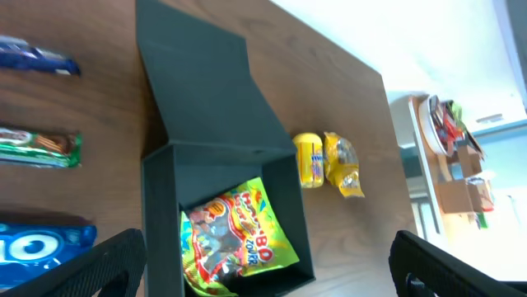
- What lateral offset separates the green packet near (30, 148) from the gripper's fingertips? (Unit: cm)
- left by 21 centimeters
- I'm trying to aim at the blue Oreo packet near (37, 247) — tell me the sideways and up/down shift. (Unit: cm)
- left by 18 centimeters, then down by 9 centimeters
- What distance along the pointing axis separates the jaws from the small yellow canister? (Unit: cm)
- roughly 37 centimeters
- How much does the wrist need to advance for the fingertips to be even with the blue Oreo packet near (37, 247)? (Unit: cm)
- roughly 8 centimeters
- left/right distance from the fingertips to the small yellow canister
(Unit: cm)
- right by 7 centimeters
